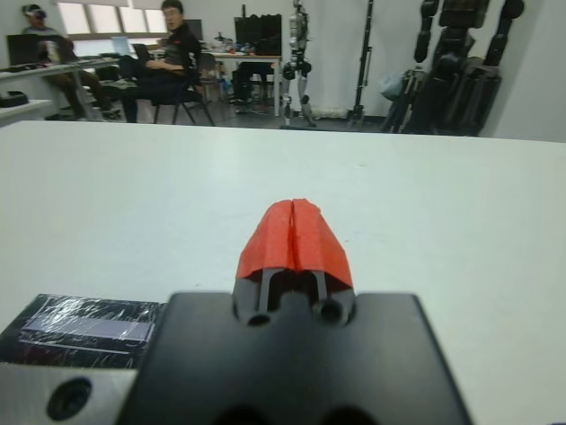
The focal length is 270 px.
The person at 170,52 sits 2.4 meters from the camera.
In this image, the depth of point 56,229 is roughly 0.3 meters.
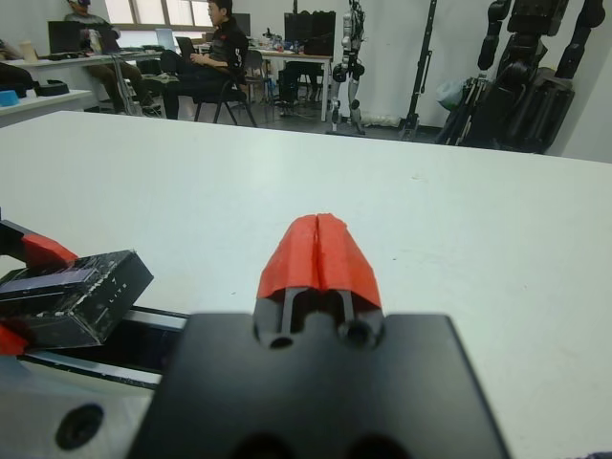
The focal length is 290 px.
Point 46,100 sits 1.3 meters from the camera.
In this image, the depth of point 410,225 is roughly 0.3 meters.
